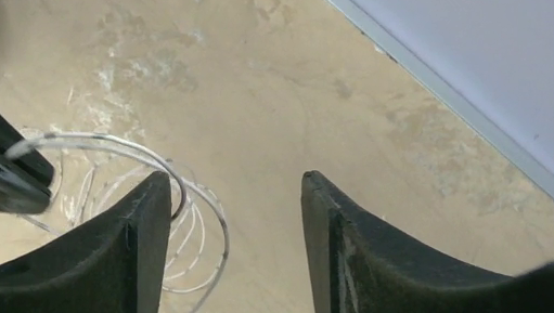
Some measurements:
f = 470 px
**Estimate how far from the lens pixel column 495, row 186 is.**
around 48.6 centimeters

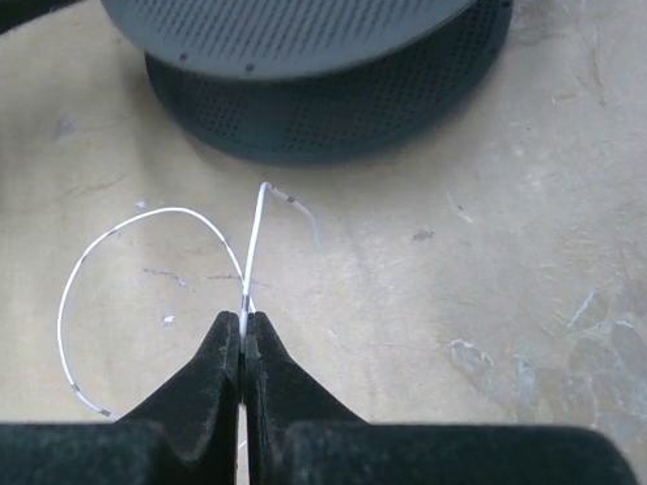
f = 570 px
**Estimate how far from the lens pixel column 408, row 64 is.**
around 29.4 centimeters

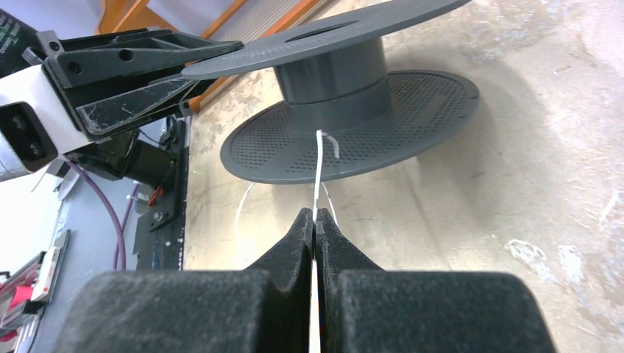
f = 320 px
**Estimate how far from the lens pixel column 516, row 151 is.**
around 22.4 centimeters

